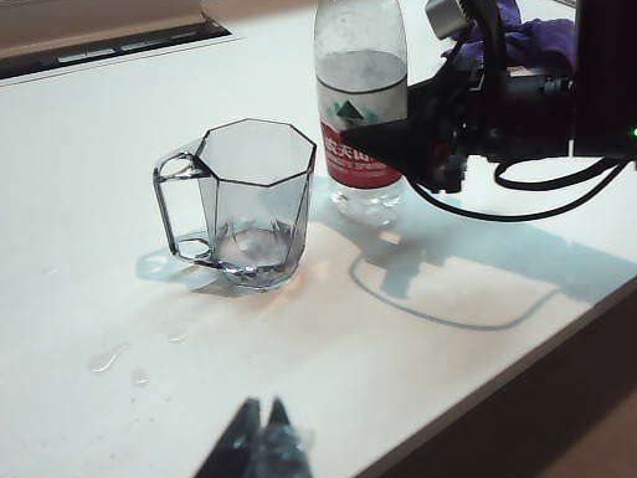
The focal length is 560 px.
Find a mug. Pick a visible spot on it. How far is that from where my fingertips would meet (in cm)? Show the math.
Where the fingertips would meet: pixel (263, 422), depth ~ 9.5 cm
Mug: pixel (252, 196), depth ~ 34.8 cm
Ahead = object depth - fingertip depth = 34.8 - 9.5 = 25.3 cm
Right of the fingertips ~ -3.1 cm
Down from the fingertips ~ -3.8 cm
Straight-line distance = sqrt(ahead**2 + right**2 + down**2) = sqrt(25.3**2 + (-3.1)**2 + (-3.8)**2) = 25.8 cm
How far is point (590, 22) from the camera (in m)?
0.322
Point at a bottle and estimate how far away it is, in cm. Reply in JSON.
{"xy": [360, 83], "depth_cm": 37.9}
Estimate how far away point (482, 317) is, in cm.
40.5
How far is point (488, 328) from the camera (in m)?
0.398
